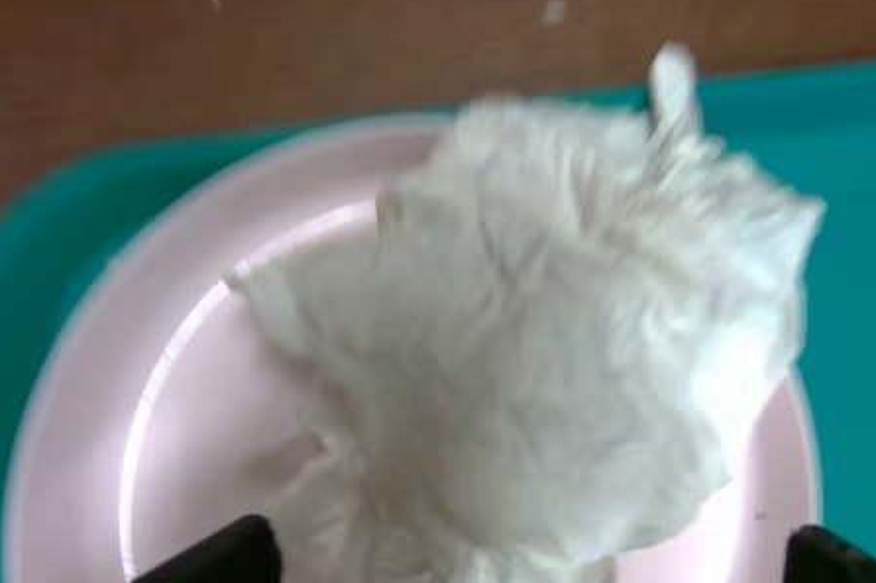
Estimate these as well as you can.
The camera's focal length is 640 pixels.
Relative to my fingers, the large white plate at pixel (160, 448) is on my left.
The forward distance from the fingertips along the approach axis to the large white plate is 5cm.
